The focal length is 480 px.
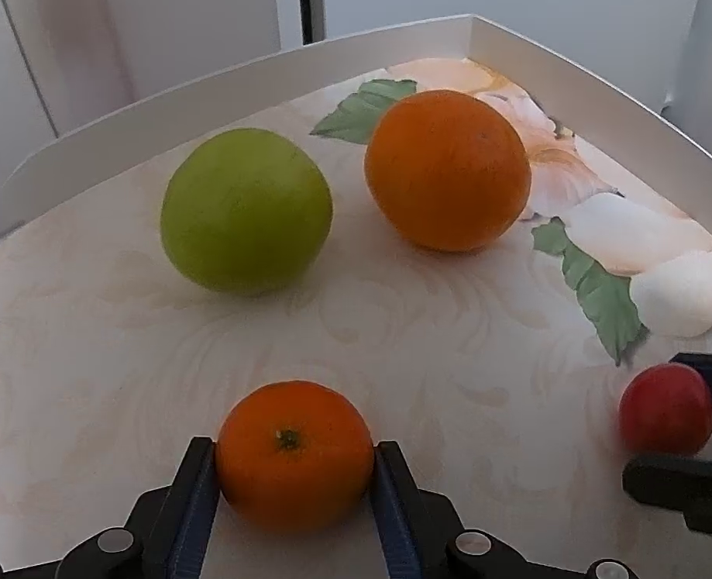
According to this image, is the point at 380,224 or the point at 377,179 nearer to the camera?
the point at 377,179

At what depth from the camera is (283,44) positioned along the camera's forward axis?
28.4cm

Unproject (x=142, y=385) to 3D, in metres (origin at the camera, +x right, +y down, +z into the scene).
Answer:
(-0.067, 0.030, 0.137)

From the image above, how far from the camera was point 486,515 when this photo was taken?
0.381ft

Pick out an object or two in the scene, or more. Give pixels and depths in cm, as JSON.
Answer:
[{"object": "small orange tangerine", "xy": [294, 454], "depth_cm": 9.8}, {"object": "green apple", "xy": [245, 210], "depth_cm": 13.1}, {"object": "large orange", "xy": [448, 169], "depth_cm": 14.5}]

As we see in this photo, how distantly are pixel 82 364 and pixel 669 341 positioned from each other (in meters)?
0.21

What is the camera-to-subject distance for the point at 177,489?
8.6cm

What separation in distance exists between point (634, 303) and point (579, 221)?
0.04 m

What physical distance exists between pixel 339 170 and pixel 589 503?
16.1 cm

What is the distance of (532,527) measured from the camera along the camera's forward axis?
113mm

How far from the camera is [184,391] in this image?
0.14m

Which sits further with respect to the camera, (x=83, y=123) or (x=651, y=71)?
(x=83, y=123)

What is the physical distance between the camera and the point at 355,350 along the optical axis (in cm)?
14.8

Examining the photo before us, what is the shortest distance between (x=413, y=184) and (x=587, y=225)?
0.09m

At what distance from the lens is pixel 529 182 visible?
16.1 centimetres

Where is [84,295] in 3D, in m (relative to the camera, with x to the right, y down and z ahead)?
(-0.101, 0.001, 0.159)

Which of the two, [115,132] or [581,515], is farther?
[115,132]

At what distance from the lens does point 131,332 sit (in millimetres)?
149
